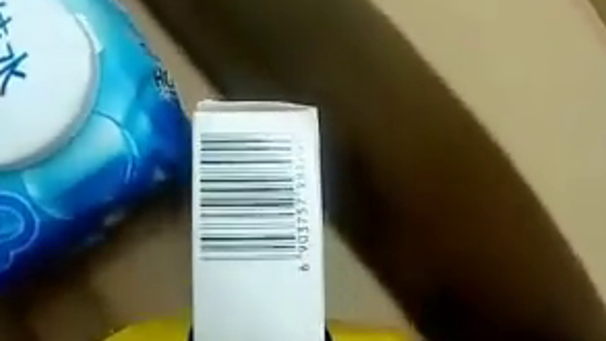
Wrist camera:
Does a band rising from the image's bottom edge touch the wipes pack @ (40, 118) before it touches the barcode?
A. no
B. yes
A. no
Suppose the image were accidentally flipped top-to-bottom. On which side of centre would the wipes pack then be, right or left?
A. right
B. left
B. left
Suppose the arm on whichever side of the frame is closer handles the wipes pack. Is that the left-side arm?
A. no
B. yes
B. yes
